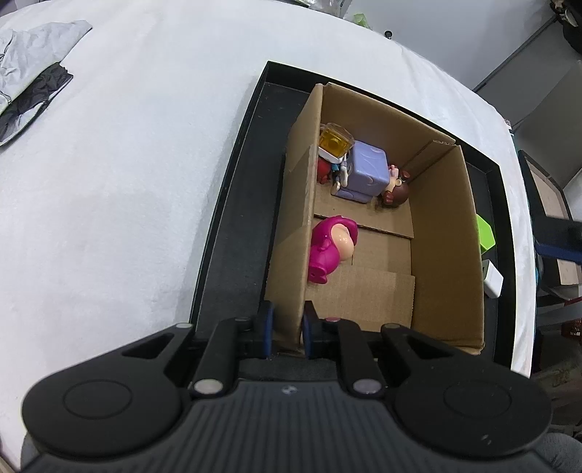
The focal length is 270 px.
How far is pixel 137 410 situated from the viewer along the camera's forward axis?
0.045 meters

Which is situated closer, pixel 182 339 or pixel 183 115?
pixel 182 339

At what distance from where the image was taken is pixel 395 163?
268 mm

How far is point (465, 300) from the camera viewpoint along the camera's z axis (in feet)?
0.609

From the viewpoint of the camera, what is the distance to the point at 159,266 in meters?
0.220

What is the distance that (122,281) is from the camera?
0.681 feet

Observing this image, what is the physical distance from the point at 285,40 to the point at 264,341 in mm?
449

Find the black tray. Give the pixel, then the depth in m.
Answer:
[232,233], 0.245 m

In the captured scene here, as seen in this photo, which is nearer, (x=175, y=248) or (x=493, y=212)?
(x=175, y=248)

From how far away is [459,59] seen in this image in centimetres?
108.3

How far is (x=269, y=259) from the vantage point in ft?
0.815

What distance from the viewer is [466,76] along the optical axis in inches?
46.28

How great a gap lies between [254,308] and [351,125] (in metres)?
0.188

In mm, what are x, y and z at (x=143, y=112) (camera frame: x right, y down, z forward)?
(-172, -154, 260)

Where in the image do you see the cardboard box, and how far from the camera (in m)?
(440, 233), 0.233 m

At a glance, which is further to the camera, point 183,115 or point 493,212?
point 493,212

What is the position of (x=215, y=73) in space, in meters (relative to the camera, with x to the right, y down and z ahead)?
(-0.098, -0.224, 0.301)

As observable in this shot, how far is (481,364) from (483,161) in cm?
45.1

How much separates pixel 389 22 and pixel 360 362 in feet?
5.370
